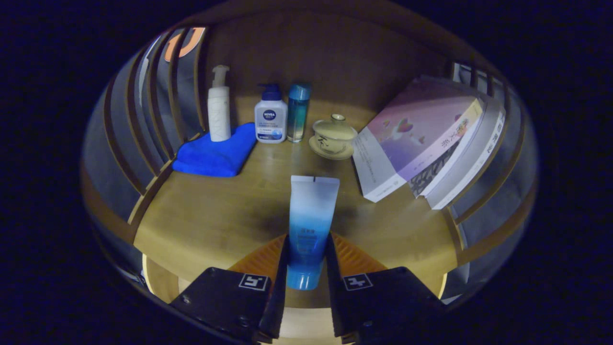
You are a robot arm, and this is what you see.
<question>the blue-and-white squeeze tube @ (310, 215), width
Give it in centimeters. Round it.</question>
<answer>3 centimeters</answer>
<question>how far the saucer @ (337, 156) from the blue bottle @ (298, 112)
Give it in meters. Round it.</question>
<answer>0.12 meters</answer>
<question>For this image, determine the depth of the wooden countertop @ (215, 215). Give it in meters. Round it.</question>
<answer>0.17 meters</answer>
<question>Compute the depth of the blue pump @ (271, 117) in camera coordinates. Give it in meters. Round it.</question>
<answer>0.25 meters</answer>
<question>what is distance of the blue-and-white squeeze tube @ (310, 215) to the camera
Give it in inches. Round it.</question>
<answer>5 inches</answer>
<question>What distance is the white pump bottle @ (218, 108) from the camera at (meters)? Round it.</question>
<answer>0.23 meters</answer>
